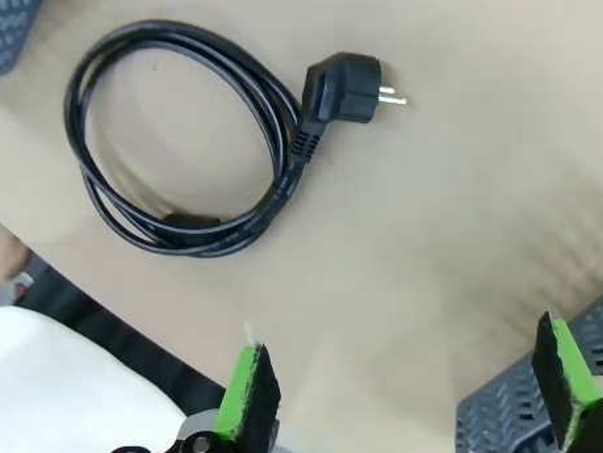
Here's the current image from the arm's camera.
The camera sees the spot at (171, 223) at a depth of 30 cm.
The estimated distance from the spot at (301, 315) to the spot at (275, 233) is 7 cm.
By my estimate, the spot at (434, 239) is 30 cm from the camera.
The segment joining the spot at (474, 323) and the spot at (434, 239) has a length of 8 cm.
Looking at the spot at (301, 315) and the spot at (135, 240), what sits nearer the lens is the spot at (135, 240).
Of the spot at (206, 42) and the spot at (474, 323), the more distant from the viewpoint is the spot at (474, 323).
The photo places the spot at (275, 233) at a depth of 32 cm.
